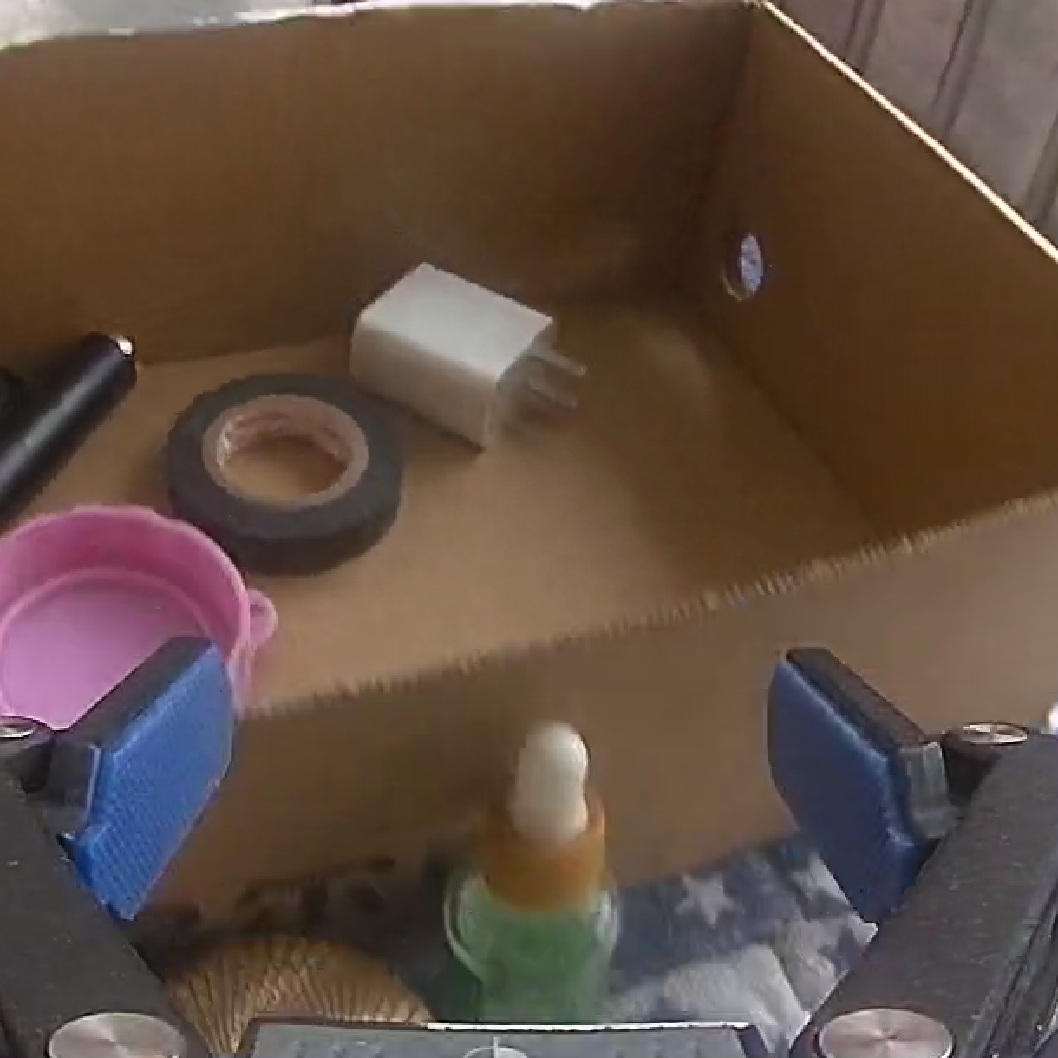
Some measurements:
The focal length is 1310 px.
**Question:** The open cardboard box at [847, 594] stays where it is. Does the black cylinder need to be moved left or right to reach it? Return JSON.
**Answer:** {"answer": "right"}

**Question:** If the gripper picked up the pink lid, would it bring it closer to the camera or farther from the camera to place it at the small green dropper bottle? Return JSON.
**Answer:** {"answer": "closer"}

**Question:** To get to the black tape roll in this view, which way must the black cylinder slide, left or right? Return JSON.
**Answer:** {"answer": "right"}

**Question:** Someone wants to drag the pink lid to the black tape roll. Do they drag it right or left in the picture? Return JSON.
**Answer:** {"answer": "right"}

